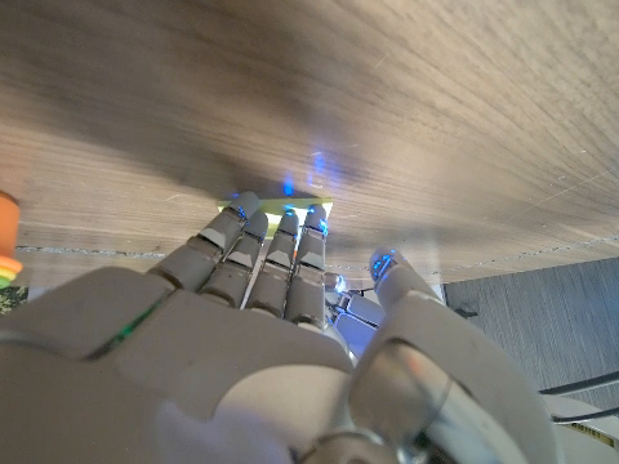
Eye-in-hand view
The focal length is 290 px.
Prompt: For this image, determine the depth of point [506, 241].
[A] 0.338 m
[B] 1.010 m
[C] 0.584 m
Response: A

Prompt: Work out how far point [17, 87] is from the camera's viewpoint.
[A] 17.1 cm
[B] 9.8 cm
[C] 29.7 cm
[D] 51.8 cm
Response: B

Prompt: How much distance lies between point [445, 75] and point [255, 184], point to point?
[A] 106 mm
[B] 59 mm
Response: A

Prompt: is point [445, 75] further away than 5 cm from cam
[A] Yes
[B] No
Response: A

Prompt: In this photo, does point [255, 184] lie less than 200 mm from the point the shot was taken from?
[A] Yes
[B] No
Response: A

